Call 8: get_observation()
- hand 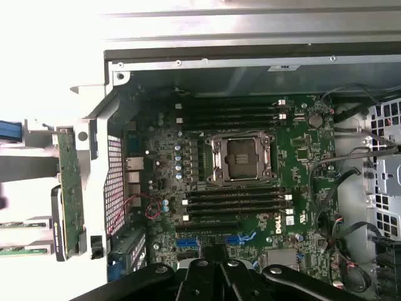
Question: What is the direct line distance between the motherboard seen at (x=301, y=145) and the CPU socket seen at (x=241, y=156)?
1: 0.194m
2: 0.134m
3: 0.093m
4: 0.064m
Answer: 3

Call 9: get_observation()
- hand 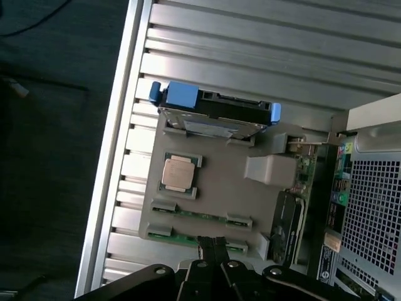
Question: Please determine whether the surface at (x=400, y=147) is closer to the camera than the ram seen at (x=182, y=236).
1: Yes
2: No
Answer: 1

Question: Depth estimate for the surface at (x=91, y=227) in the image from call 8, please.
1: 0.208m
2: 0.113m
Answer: 1

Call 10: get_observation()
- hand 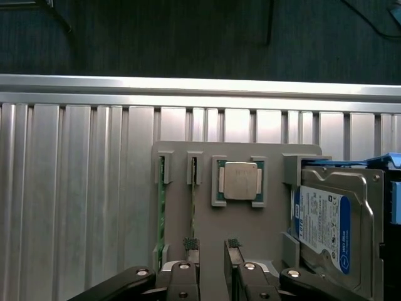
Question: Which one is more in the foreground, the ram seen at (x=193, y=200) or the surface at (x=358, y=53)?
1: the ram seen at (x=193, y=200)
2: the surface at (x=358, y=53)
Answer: 1

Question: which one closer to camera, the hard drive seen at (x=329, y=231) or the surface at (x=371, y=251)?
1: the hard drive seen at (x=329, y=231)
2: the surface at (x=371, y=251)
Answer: 2

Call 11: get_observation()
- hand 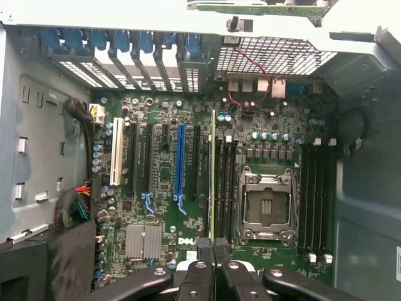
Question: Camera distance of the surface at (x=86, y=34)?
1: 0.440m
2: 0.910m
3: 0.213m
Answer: 3

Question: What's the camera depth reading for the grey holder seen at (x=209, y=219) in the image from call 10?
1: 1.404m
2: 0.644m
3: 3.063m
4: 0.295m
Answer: 4

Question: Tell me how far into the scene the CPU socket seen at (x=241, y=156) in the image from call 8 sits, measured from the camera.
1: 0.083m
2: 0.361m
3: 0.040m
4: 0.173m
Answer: 2

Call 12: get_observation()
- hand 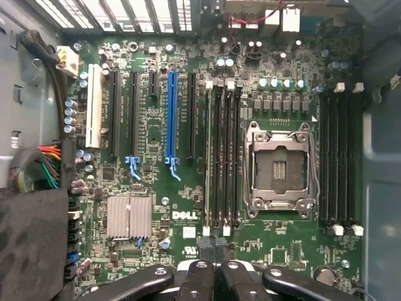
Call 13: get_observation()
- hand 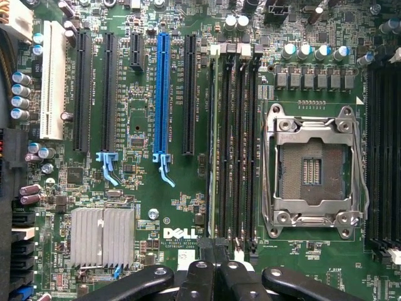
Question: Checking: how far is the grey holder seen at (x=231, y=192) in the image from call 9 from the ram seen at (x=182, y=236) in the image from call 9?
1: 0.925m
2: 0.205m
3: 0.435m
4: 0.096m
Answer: 4

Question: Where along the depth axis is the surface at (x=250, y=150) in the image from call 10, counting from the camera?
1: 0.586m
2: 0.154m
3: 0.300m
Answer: 3

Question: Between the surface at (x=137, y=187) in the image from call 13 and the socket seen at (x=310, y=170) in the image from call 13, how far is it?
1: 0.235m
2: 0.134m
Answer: 2

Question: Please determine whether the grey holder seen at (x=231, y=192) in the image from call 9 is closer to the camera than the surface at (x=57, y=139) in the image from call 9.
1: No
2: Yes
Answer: 2

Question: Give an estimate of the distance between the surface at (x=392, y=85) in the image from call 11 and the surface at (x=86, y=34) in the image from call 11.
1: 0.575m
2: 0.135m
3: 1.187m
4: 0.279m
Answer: 4

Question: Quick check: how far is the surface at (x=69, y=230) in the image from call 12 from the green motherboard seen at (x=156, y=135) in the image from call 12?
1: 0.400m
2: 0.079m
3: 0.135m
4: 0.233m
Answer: 3

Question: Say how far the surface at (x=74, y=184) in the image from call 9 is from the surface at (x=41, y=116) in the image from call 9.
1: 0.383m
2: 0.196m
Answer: 1

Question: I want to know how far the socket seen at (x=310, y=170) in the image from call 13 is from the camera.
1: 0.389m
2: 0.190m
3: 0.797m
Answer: 2

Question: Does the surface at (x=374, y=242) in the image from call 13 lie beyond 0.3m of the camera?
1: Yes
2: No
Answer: 2

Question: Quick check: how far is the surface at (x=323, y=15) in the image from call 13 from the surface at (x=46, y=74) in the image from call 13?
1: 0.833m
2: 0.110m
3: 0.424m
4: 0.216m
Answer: 4

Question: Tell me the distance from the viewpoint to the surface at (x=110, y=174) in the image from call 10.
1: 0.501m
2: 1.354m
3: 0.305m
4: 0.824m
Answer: 3

